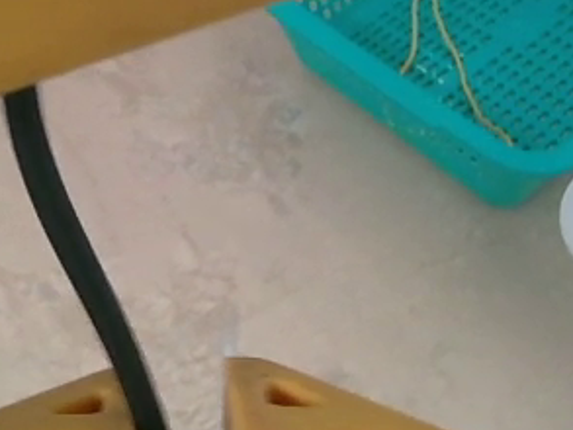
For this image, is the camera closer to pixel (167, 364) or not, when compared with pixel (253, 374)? Nope
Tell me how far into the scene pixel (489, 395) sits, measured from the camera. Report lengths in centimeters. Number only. 44.9
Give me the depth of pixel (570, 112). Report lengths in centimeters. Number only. 53.8
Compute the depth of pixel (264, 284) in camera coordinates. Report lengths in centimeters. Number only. 49.3
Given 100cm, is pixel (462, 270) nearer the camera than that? Yep
